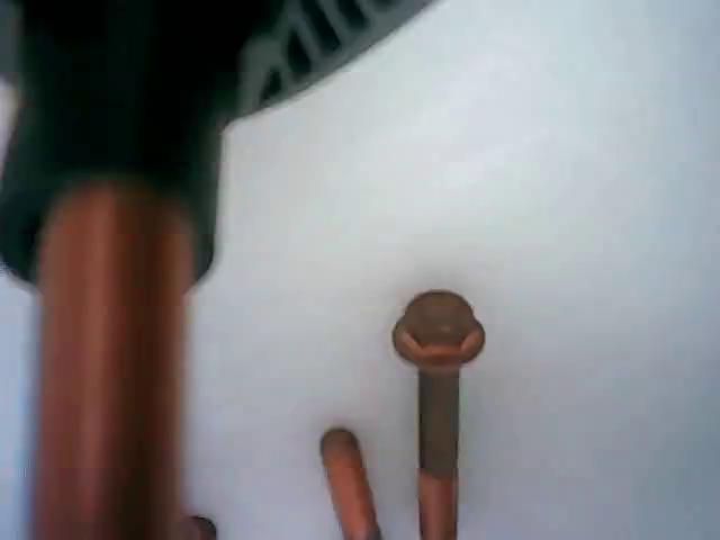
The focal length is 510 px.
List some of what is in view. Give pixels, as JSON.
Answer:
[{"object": "short black cylindrical sleeve", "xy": [124, 141]}]

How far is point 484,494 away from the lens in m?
0.197

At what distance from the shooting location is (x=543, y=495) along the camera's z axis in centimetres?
19.7
